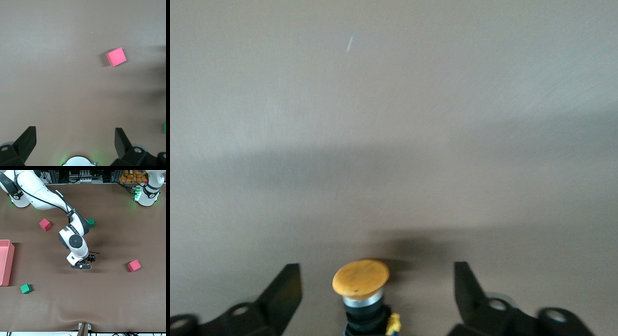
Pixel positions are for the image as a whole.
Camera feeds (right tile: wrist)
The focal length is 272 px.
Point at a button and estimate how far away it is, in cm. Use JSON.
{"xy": [360, 279], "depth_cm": 18.2}
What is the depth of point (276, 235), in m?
0.21
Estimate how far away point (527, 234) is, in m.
0.19
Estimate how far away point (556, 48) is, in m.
0.17
